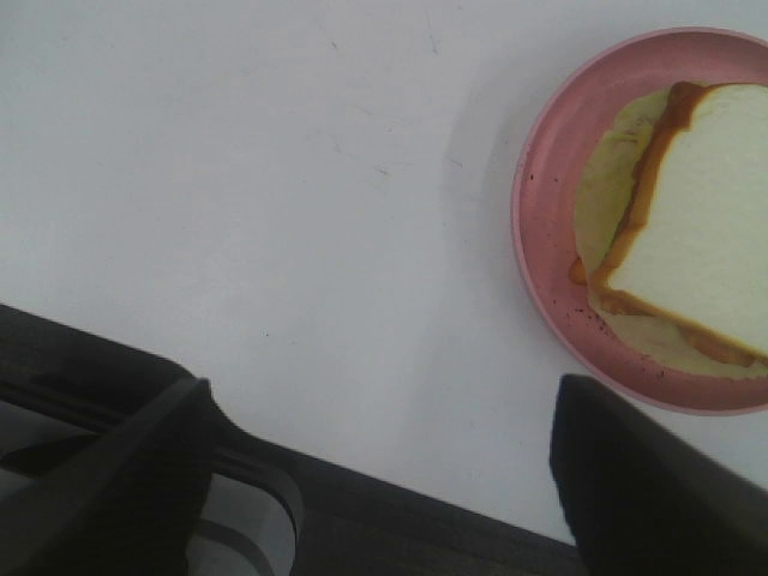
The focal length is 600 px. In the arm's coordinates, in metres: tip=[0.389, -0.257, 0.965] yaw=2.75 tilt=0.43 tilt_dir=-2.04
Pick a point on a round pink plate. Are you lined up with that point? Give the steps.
Round pink plate: pixel (546, 240)
Going straight down, the gripper lands at: (360, 344)
Error right in the picture: about 0.106 m
Error up in the picture: about 0.059 m
Picture right, in the arm's axes = (cos(yaw), sin(yaw)) = (cos(2.75), sin(2.75)) = (-0.924, 0.382)
Picture up, in the arm's axes = (-sin(yaw), cos(yaw)) = (-0.382, -0.924)
Move = error right * picture right + error up * picture up = 0.106 * (-0.924, 0.382) + 0.059 * (-0.382, -0.924) = (-0.120, -0.014) m
Goal = tip + move = (0.389, -0.257) + (-0.120, -0.014) = (0.269, -0.271) m
Length of the move = sqrt((-0.120)^2 + (-0.014)^2) = 0.121 m
Lined up (within 0.02 m)? 0.121 >= 0.02, so no
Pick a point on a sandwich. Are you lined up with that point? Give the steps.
Sandwich: pixel (702, 216)
Going straight down, the gripper lands at: (360, 344)
Error right in the picture: about 0.168 m
Error up in the picture: about 0.066 m
Picture right, in the arm's axes = (cos(yaw), sin(yaw)) = (cos(2.75), sin(2.75)) = (-0.924, 0.382)
Picture up, in the arm's axes = (-sin(yaw), cos(yaw)) = (-0.382, -0.924)
Move = error right * picture right + error up * picture up = 0.168 * (-0.924, 0.382) + 0.066 * (-0.382, -0.924) = (-0.180, 0.003) m
Goal = tip + move = (0.389, -0.257) + (-0.180, 0.003) = (0.209, -0.254) m
Length of the move = sqrt((-0.180)^2 + 0.003^2) = 0.180 m
Lined up (within 0.02 m)? 0.180 >= 0.02, so no
